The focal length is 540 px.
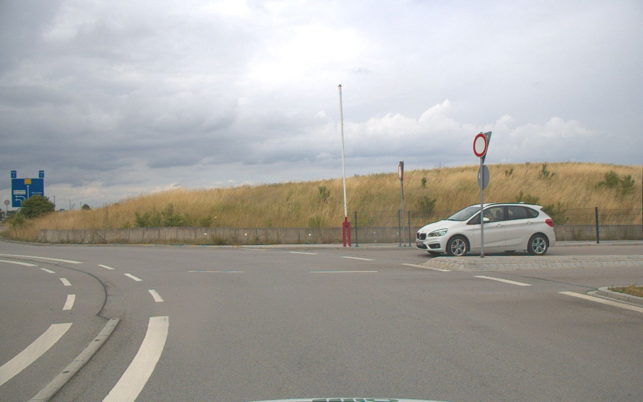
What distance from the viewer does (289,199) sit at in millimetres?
32635

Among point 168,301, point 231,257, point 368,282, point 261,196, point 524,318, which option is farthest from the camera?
point 261,196

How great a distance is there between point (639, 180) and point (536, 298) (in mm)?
36549

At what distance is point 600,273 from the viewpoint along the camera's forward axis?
12241 mm

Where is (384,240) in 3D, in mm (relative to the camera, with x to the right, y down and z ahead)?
(2631, 1868, 24790)

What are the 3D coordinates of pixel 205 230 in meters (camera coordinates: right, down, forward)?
(-5.79, 1.50, 25.91)

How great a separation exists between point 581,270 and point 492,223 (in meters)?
3.70

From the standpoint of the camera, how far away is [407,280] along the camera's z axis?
1114cm

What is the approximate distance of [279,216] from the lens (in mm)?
30080

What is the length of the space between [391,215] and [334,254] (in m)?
11.5

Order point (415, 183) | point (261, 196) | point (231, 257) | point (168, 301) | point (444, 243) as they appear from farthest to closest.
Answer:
point (415, 183) → point (261, 196) → point (231, 257) → point (444, 243) → point (168, 301)

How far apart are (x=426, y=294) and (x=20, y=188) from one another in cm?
7145

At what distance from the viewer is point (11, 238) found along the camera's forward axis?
37091 millimetres

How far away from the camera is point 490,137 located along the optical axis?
1368 centimetres

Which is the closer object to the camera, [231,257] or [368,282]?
[368,282]

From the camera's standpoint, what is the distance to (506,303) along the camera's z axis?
27.5 feet

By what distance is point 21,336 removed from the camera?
6675 millimetres

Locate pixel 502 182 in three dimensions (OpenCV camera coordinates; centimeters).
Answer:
(1277, -109, 3926)

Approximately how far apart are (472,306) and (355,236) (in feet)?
55.6

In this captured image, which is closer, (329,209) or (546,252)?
(546,252)

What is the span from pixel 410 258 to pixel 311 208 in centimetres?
1447

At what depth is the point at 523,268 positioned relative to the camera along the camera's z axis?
43.1ft

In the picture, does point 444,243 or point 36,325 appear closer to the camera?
point 36,325
